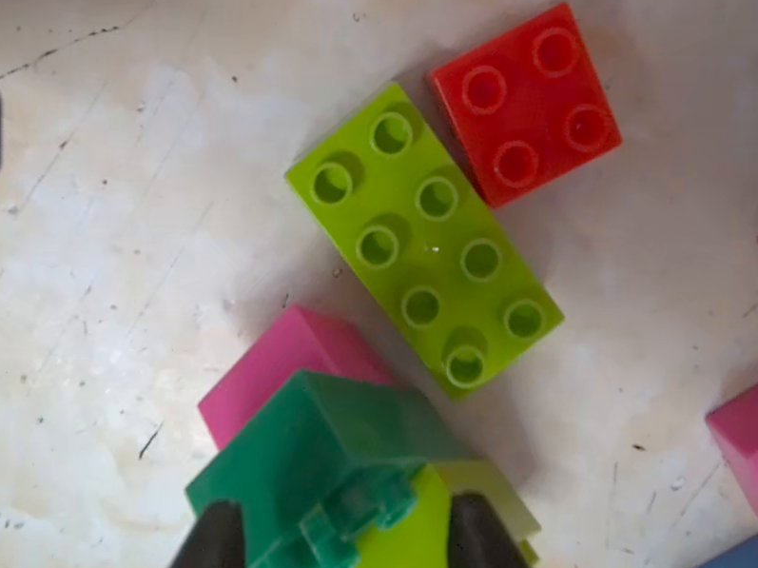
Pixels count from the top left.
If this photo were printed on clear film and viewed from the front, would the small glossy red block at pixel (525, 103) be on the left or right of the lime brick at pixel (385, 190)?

right

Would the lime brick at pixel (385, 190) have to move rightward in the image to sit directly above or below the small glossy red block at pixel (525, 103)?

yes

